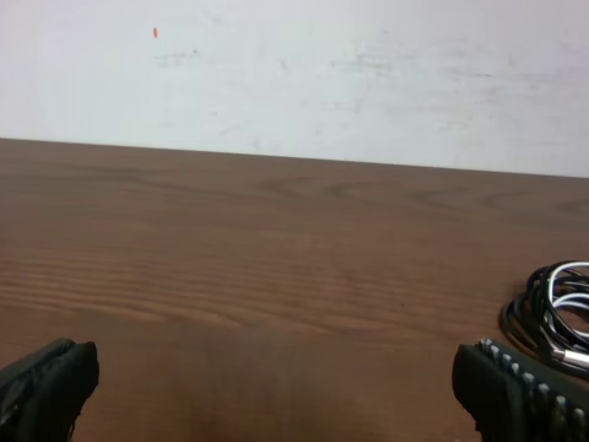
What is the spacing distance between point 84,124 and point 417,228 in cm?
49.8

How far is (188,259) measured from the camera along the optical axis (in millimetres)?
382

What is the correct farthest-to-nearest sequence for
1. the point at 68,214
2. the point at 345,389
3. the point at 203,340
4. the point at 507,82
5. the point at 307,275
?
the point at 507,82 > the point at 68,214 > the point at 307,275 > the point at 203,340 > the point at 345,389

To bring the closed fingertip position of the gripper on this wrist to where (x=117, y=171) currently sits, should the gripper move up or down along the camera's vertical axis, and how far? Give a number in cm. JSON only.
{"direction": "up", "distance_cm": 10.1}

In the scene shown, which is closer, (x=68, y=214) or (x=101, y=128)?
(x=68, y=214)

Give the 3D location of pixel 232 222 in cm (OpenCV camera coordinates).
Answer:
(-7.0, 0.2, 44.3)

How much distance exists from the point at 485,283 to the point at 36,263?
0.425m

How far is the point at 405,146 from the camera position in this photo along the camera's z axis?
23.85 inches

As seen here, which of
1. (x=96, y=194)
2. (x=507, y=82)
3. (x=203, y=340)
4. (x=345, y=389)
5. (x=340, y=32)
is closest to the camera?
(x=345, y=389)

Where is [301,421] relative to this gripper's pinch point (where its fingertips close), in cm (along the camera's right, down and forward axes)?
(0.9, 9.4, 15.9)

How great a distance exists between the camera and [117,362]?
27.7 centimetres

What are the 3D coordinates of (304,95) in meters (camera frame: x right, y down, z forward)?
(0.014, -0.178, 0.564)

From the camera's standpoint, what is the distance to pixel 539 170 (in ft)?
2.060

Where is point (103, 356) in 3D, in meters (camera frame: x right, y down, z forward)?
(-0.138, 0.098, 0.280)

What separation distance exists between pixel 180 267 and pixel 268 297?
9.0cm

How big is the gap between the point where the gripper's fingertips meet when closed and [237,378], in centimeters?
20.0

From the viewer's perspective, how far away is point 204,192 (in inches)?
19.52

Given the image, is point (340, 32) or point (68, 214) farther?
point (340, 32)

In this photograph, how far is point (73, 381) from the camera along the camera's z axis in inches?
3.16

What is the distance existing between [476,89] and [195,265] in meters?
0.456

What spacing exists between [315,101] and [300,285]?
0.307 meters

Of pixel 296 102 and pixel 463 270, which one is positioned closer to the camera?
pixel 463 270

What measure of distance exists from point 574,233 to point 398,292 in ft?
0.891

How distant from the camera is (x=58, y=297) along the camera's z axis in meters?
0.324

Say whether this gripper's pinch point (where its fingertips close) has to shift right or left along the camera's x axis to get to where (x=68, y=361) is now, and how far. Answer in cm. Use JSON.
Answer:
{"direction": "left", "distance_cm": 4.1}

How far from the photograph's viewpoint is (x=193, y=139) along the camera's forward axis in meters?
0.596

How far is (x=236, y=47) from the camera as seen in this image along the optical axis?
0.530m
